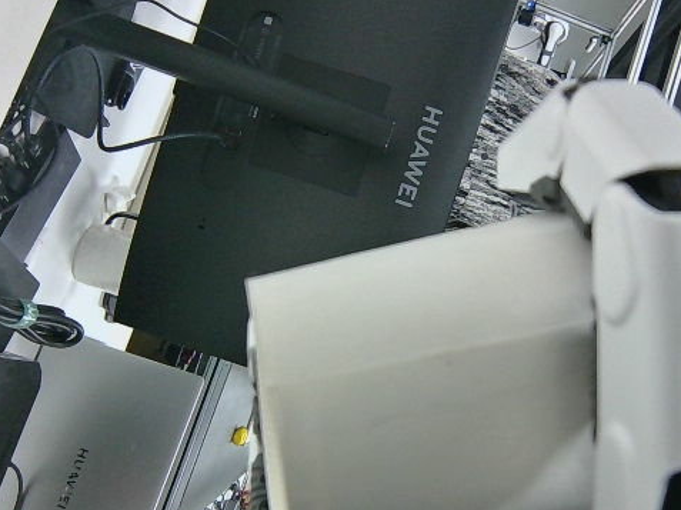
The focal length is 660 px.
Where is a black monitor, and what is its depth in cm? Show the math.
Pixel: (401, 47)
Opposite edges: (174, 104), (454, 193)
Size in the image = sqrt((454 - 174)^2 + (193 - 104)^2) = 294 px
Real size ≈ 31.4 cm
Distance from the camera = focal length * real size / size in the image = 660 * 31.4 / 294 = 70.5 cm
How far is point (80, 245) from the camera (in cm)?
82.6
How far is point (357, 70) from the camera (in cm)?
68.6
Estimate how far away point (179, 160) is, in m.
0.70
